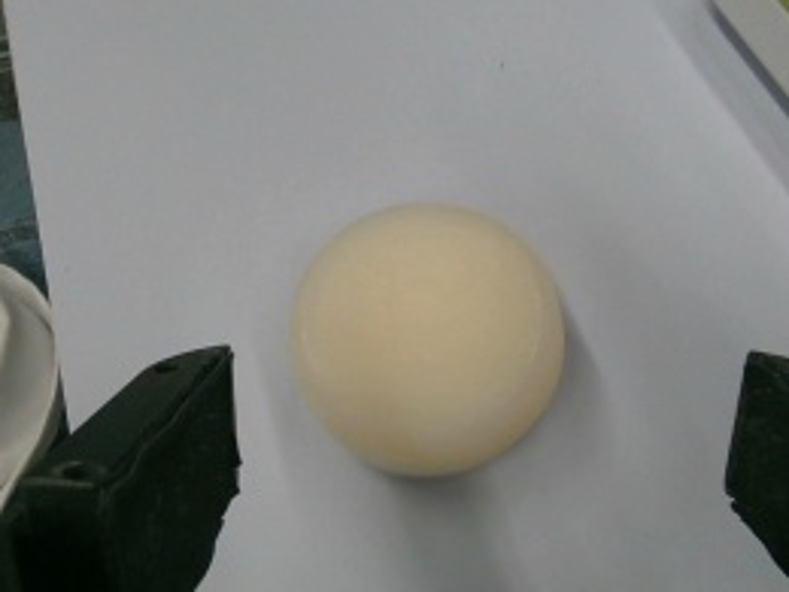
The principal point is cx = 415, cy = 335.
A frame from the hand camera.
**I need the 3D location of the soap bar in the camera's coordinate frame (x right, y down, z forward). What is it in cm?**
(0.3, 0.0, 14.6)

